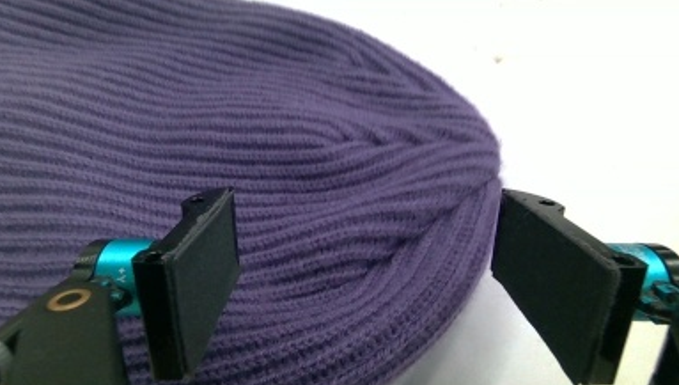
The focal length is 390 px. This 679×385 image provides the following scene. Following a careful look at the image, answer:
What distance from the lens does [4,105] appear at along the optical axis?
13.9 centimetres

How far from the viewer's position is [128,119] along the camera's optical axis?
0.150 m

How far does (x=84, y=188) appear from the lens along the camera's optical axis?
0.126 meters

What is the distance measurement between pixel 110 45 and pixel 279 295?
0.157m

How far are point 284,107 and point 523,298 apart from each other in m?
0.109

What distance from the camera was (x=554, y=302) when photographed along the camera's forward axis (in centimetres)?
8.0

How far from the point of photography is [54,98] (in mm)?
145

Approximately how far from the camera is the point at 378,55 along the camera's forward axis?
0.184m

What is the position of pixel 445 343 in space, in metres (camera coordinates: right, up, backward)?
(0.035, -0.050, -0.129)

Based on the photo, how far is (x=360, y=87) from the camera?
175 millimetres

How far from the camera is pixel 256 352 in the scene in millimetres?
99

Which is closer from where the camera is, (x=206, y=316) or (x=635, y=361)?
(x=206, y=316)

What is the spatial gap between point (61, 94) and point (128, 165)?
4.3 cm

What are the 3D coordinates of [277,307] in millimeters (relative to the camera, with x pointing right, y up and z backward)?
(-16, -30, -101)

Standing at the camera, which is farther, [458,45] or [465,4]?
[465,4]

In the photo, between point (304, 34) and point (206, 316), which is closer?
point (206, 316)

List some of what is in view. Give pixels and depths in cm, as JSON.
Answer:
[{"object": "beanie", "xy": [245, 158], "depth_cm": 14.2}]

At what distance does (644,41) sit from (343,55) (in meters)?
0.216
